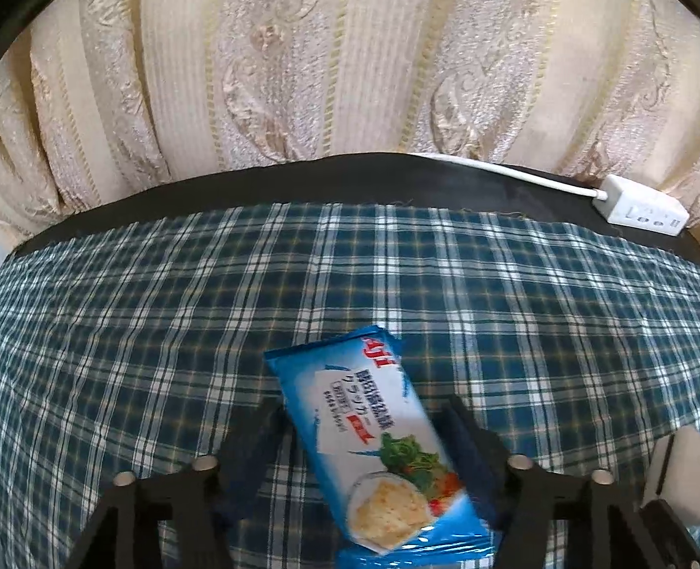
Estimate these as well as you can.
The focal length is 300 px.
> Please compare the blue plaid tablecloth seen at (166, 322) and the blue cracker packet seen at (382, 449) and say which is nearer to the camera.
the blue cracker packet
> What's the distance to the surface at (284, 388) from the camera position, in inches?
4.1 inches
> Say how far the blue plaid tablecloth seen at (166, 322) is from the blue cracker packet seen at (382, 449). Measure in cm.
14.0 centimetres
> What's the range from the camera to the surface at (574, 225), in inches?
7.9 inches
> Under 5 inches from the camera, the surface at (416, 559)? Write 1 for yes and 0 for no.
1
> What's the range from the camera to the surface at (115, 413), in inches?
4.6 inches
